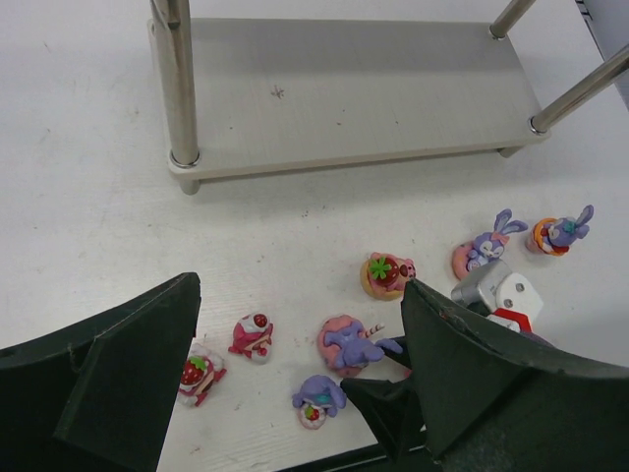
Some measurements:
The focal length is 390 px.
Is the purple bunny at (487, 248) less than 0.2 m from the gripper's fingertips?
No.
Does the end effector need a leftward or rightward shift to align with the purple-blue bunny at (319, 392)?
Right.
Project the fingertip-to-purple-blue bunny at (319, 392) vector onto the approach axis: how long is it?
Around 0.037 m.
